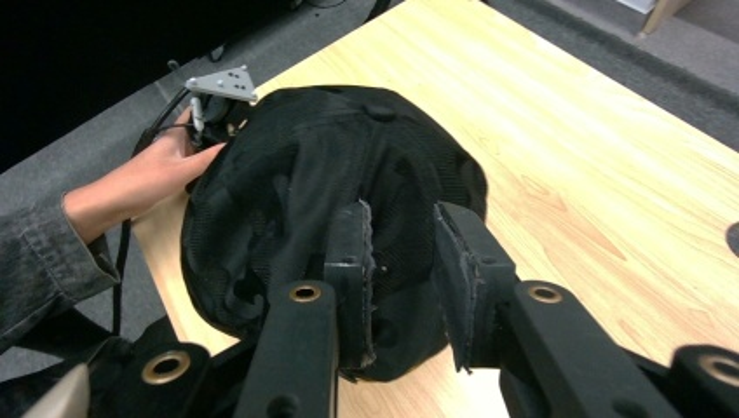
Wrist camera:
> Can you tell me which is farther away, point (110, 74) or point (347, 176)? Return JSON.
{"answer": "point (110, 74)"}
> What's the z-distance of the cap at (288, 201) from the camera? [centimeters] Round it. Return JSON.
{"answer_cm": 16}
